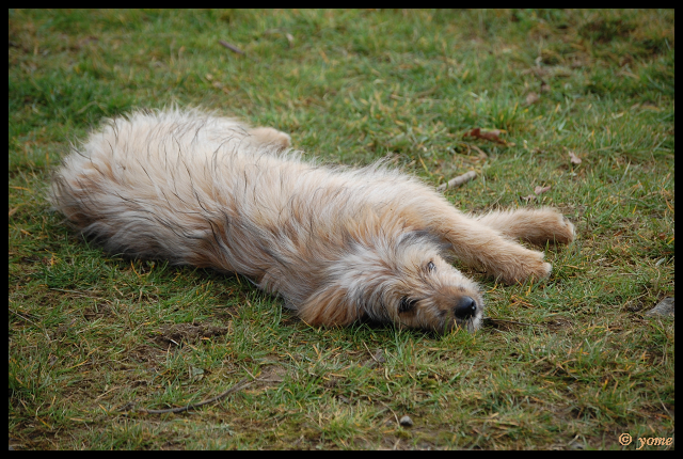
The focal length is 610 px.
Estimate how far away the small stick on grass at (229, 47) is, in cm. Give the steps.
Edges: (218, 40), (244, 54)
Physical span ≈ 34.7 cm
Span in the image = √((244 − 218)² + (54 − 40)²) = 30 px
Distance from the camera = focal length × physical span ÷ span in the image = 610 × 34.7 ÷ 30 = 705.6 cm
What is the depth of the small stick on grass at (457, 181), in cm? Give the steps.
Edges: (438, 190), (476, 172)
Physical span ≈ 35.5 cm
Span in the image = √((476 − 438)² + (190 − 172)²) = 42 px
Distance from the camera = focal length × physical span ÷ span in the image = 610 × 35.5 ÷ 42 = 515.6 cm
